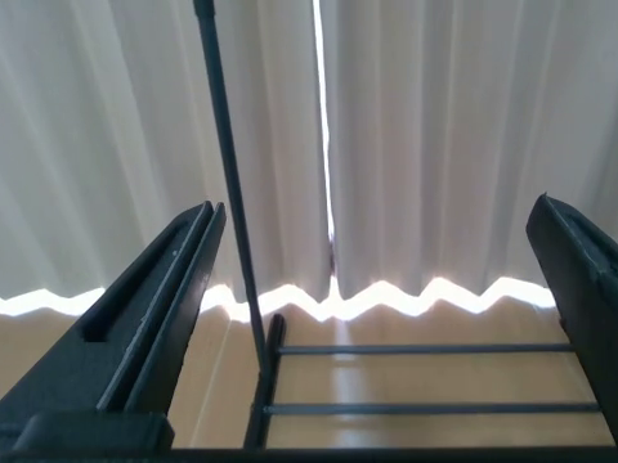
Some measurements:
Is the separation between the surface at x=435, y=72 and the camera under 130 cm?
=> yes
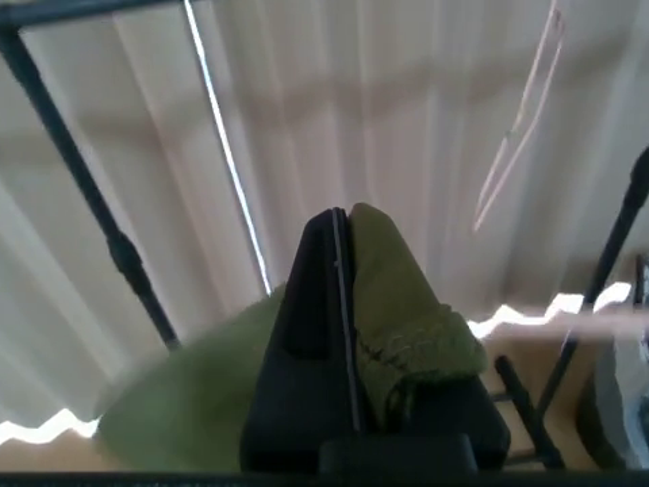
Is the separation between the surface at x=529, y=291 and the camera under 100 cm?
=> no
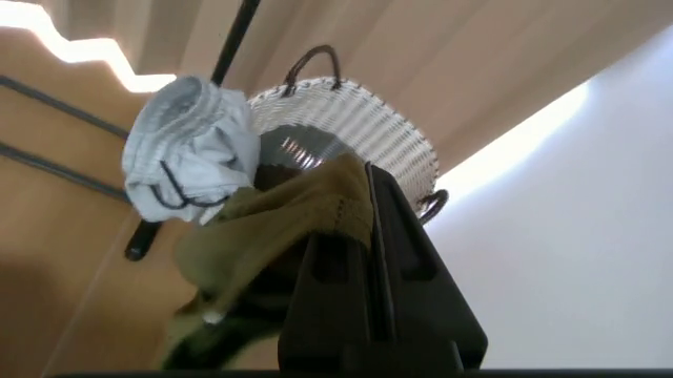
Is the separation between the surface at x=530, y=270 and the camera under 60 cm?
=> no
